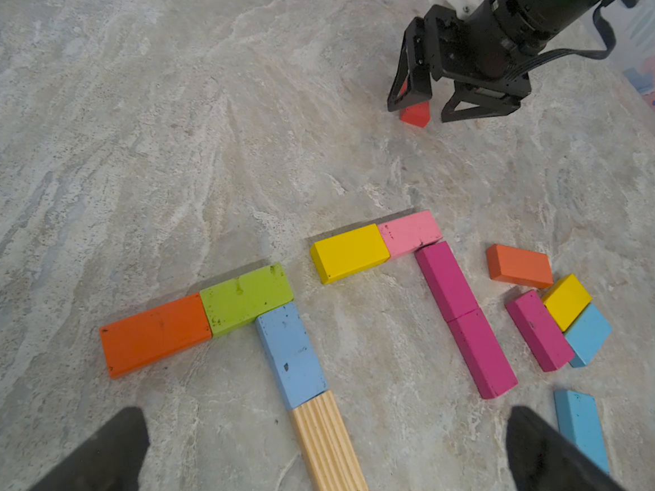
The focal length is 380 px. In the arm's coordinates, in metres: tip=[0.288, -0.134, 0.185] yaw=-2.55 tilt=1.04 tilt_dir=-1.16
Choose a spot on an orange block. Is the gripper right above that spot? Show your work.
Orange block: at (157, 333)
Spot straight below the gripper: (250, 437)
Offset right in the picture ~ -0.064 m
Offset up in the picture ~ 0.052 m
Picture right, in the arm's axes = (cos(yaw), sin(yaw)) = (cos(-2.55), sin(-2.55)) = (-0.830, -0.558)
Picture up, in the arm's axes = (-sin(yaw), cos(yaw)) = (0.558, -0.830)
Move = offset right * picture right + offset up * picture up = -0.064 * (-0.830, -0.558) + 0.052 * (0.558, -0.830) = (0.082, -0.007) m
Goal = tip + move = (0.288, -0.134) + (0.082, -0.007) = (0.370, -0.141) m
Distance to move = sqrt(0.082**2 + (-0.007)**2) = 0.082 m
Lined up (within 0.02 m)? 0.082 >= 0.02, so no
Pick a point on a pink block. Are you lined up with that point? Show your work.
Pink block: at (540, 330)
Spot straight below the gripper: (250, 437)
Offset right in the picture ~ 0.231 m
Offset up in the picture ~ 0.073 m
Picture right, in the arm's axes = (cos(yaw), sin(yaw)) = (cos(-2.55), sin(-2.55)) = (-0.830, -0.558)
Picture up, in the arm's axes = (-sin(yaw), cos(yaw)) = (0.558, -0.830)
Move = offset right * picture right + offset up * picture up = 0.231 * (-0.830, -0.558) + 0.073 * (0.558, -0.830) = (-0.151, -0.189) m
Goal = tip + move = (0.288, -0.134) + (-0.151, -0.189) = (0.137, -0.323) m
Distance to move = sqrt((-0.151)**2 + (-0.189)**2) = 0.242 m
Lined up (within 0.02 m)? 0.242 >= 0.02, so no
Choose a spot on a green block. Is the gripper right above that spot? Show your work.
Green block: at (243, 297)
Spot straight below the gripper: (250, 437)
Offset right in the picture ~ -0.015 m
Offset up in the picture ~ 0.076 m
Picture right, in the arm's axes = (cos(yaw), sin(yaw)) = (cos(-2.55), sin(-2.55)) = (-0.830, -0.558)
Picture up, in the arm's axes = (-sin(yaw), cos(yaw)) = (0.558, -0.830)
Move = offset right * picture right + offset up * picture up = -0.015 * (-0.830, -0.558) + 0.076 * (0.558, -0.830) = (0.055, -0.055) m
Goal = tip + move = (0.288, -0.134) + (0.055, -0.055) = (0.343, -0.189) m
Distance to move = sqrt(0.055**2 + (-0.055)**2) = 0.078 m
Lined up (within 0.02 m)? 0.078 >= 0.02, so no
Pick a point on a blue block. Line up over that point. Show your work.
Blue block: at (285, 339)
Spot straight below the gripper: (250, 437)
Offset right in the picture ~ 0.016 m
Offset up in the picture ~ 0.052 m
Picture right, in the arm's axes = (cos(yaw), sin(yaw)) = (cos(-2.55), sin(-2.55)) = (-0.830, -0.558)
Picture up, in the arm's axes = (-sin(yaw), cos(yaw)) = (0.558, -0.830)
Move = offset right * picture right + offset up * picture up = 0.016 * (-0.830, -0.558) + 0.052 * (0.558, -0.830) = (0.016, -0.052) m
Goal = tip + move = (0.288, -0.134) + (0.016, -0.052) = (0.304, -0.186) m
Distance to move = sqrt(0.016**2 + (-0.052)**2) = 0.054 m
Lined up before the move (within 0.02 m)? 0.054 >= 0.02, so no
